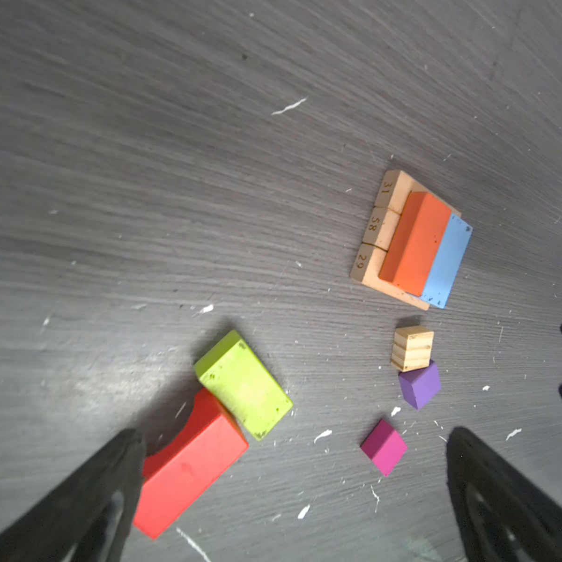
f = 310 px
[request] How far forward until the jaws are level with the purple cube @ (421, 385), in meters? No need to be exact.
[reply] 0.13m.
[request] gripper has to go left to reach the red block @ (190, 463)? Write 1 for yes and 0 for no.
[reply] 1
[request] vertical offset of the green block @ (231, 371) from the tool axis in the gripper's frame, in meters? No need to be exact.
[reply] Down: 0.04m.
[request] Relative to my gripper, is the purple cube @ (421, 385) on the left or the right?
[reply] Right.
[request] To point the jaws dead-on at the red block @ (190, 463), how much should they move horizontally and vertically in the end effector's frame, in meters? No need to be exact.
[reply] Left: 0.05m, down: 0.06m.
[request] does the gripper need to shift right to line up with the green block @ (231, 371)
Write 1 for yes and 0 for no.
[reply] 0
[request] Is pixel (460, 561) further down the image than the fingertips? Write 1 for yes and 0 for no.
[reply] 1.
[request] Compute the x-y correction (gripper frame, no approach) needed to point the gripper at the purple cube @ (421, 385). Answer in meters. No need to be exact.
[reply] Right: 0.11m, down: 0.11m.
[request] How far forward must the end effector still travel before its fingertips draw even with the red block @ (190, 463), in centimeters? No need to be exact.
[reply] 4cm.
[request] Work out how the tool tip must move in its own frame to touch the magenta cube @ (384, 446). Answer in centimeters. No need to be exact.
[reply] Right: 8cm, down: 14cm, forward: 10cm.
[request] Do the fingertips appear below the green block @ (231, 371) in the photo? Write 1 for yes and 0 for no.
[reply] 1.
